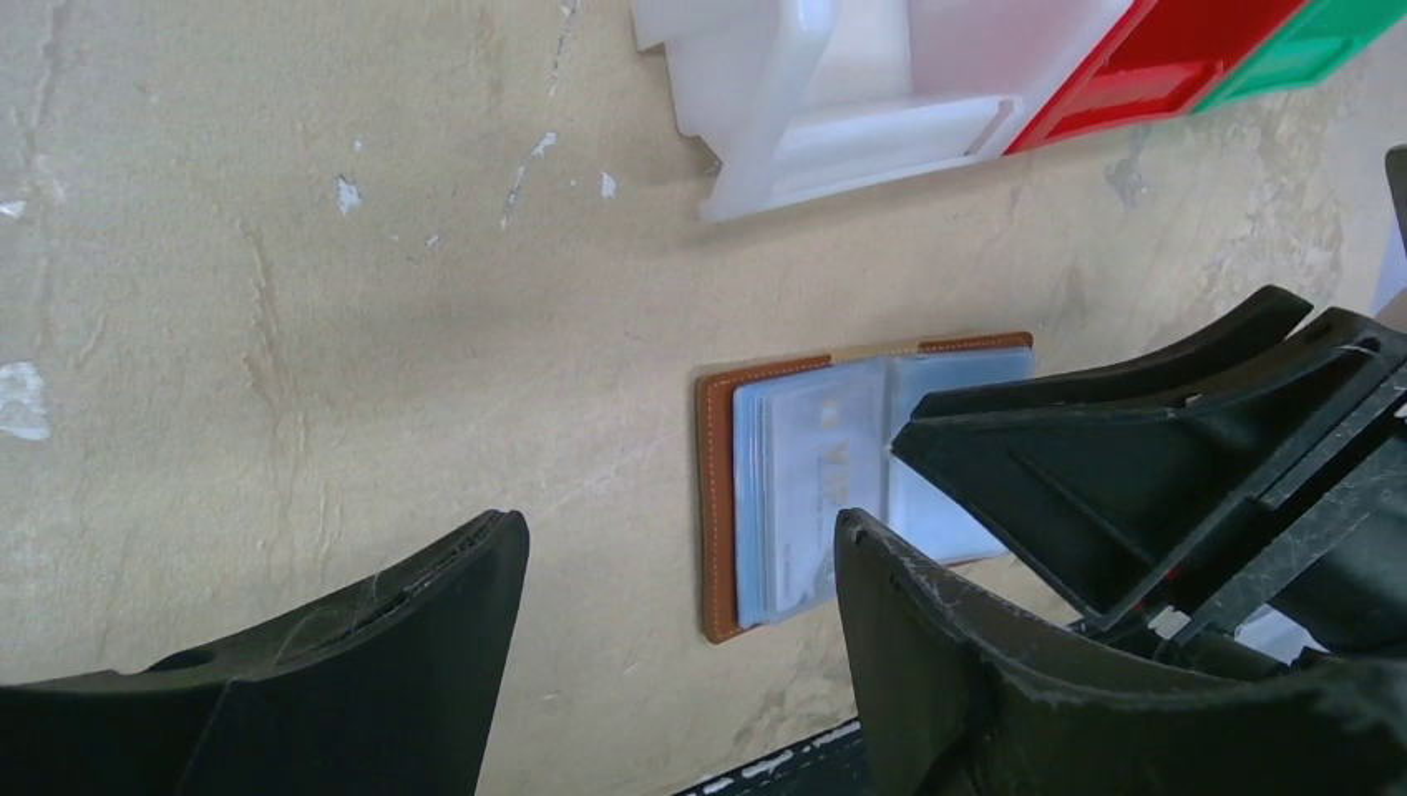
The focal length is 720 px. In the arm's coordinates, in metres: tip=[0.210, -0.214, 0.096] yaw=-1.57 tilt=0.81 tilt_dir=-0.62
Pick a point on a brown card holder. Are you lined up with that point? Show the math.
Brown card holder: pixel (715, 385)
Going straight down, the gripper lands at: (542, 436)
Error right in the image ≈ 0.060 m
Error up in the image ≈ 0.011 m
Image right, in the arm's axes = (cos(yaw), sin(yaw)) = (cos(-1.57), sin(-1.57)) = (0.001, -1.000)
Image up, in the arm's axes = (-sin(yaw), cos(yaw)) = (1.000, 0.001)
Move = error right * image right + error up * image up = 0.060 * (0.001, -1.000) + 0.011 * (1.000, 0.001) = (0.011, -0.060) m
New position = tip + move = (0.210, -0.214) + (0.011, -0.060) = (0.221, -0.274) m
Distance to move = sqrt(0.011^2 + (-0.060)^2) = 0.061 m
Lined up (within 0.02 m)? 0.061 >= 0.02, so no
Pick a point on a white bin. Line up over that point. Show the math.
White bin: pixel (847, 82)
Going straight down, the gripper lands at: (542, 436)
Error right in the image ≈ 0.111 m
Error up in the image ≈ 0.115 m
Image right, in the arm's axes = (cos(yaw), sin(yaw)) = (cos(-1.57), sin(-1.57)) = (0.001, -1.000)
Image up, in the arm's axes = (-sin(yaw), cos(yaw)) = (1.000, 0.001)
Move = error right * image right + error up * image up = 0.111 * (0.001, -1.000) + 0.115 * (1.000, 0.001) = (0.115, -0.111) m
New position = tip + move = (0.210, -0.214) + (0.115, -0.111) = (0.325, -0.325) m
Distance to move = sqrt(0.115^2 + (-0.111)^2) = 0.160 m
Lined up to begin with (within 0.02 m)? 0.160 >= 0.02, so no
